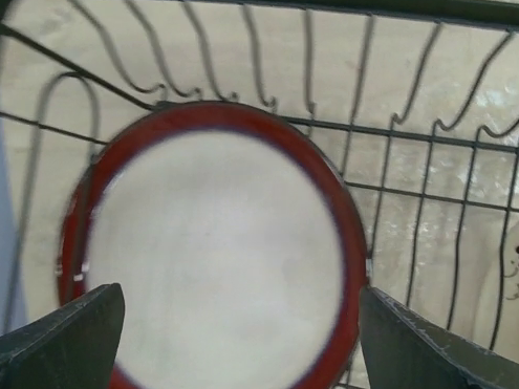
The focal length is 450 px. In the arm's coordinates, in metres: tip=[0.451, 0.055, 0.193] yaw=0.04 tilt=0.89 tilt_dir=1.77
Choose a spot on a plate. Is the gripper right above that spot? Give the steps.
Plate: at (214, 221)
Spot straight below the gripper: (284, 269)
Offset right in the picture ≈ -0.044 m
Offset up in the picture ≈ 0.027 m
Picture right, in the arm's axes = (cos(yaw), sin(yaw)) = (cos(0.04), sin(0.04)) = (0.999, 0.040)
Picture up, in the arm's axes = (-sin(yaw), cos(yaw)) = (-0.040, 0.999)
Move = offset right × picture right + offset up × picture up = -0.044 × (0.999, 0.040) + 0.027 × (-0.040, 0.999) = (-0.045, 0.025) m
Goal = tip + move = (0.451, 0.055) + (-0.045, 0.025) = (0.406, 0.080) m
Length of the move = √((-0.045)² + 0.025²) = 0.051 m
Lined up (within 0.02 m)? 0.051 ≥ 0.02, so no
